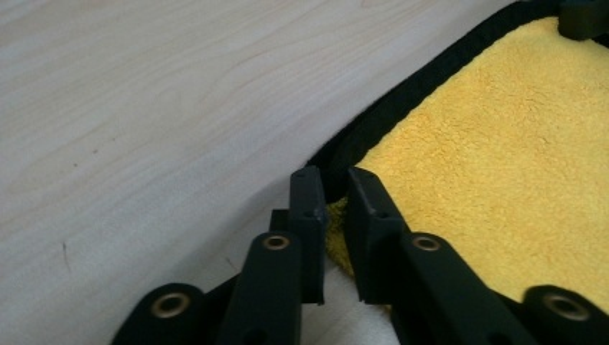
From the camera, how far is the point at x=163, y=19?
I'd say 14.1 cm.

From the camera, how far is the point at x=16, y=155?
I'd say 11.0 cm.

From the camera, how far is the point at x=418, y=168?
I'd say 10.5 cm.

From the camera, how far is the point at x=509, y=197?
I'd say 10.3 cm.

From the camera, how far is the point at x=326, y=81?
I'd say 13.8 cm.

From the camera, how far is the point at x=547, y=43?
I'd say 15.3 cm.

